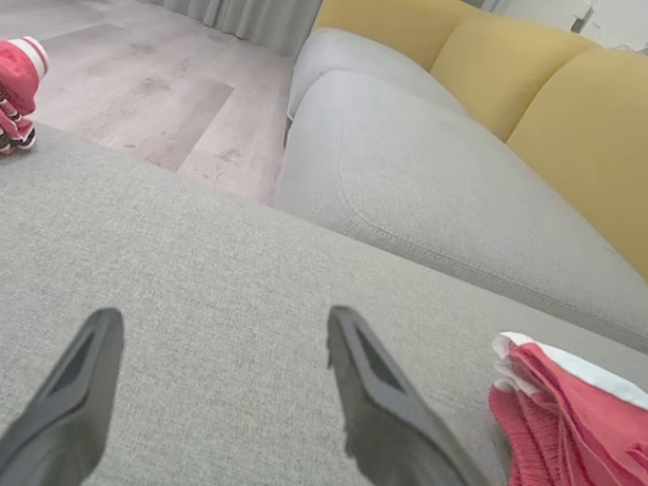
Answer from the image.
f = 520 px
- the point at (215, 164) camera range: 151 cm
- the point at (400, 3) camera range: 273 cm
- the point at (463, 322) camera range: 41 cm
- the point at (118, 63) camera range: 199 cm
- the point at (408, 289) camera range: 42 cm
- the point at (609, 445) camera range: 26 cm
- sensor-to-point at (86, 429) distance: 7 cm
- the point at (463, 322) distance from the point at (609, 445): 16 cm
